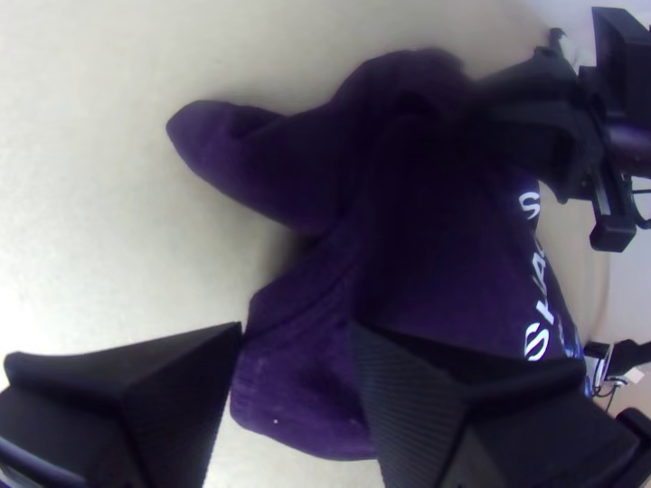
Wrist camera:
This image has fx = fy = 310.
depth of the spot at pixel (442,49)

20.1cm

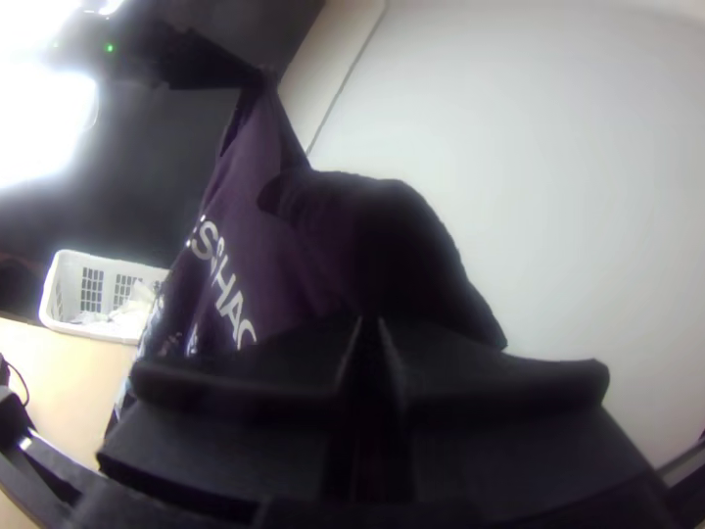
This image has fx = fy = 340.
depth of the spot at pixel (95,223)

122.9cm

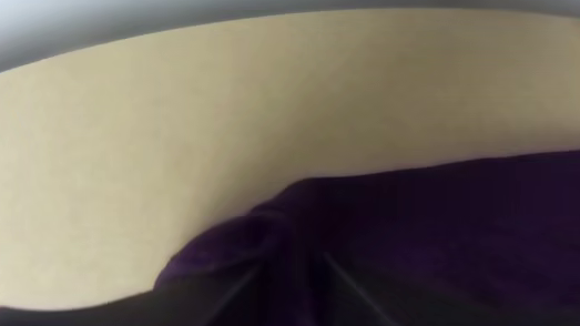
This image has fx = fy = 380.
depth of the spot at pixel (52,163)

13.9cm

